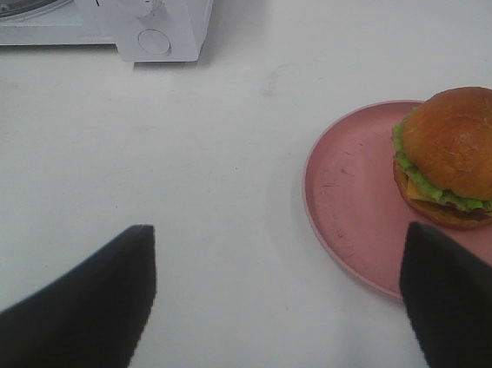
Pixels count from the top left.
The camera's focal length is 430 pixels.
In the camera's image, would moving the round button at <154, 42> straight to the right head it toward the burger? Answer: Yes.
If you flipped this picture across its vertical axis, on which side of the round button at <154, 42> would the burger be: left or right? Answer: Left.
If a pan meant to centre the pink plate at <348, 203> went the wrong way, which edge of the view would the pink plate at <348, 203> drift toward, left or right? Answer: Right.
To push the pink plate at <348, 203> off the farther of the photo's left and right edges, which side of it do I poke, right or left? Answer: Right.
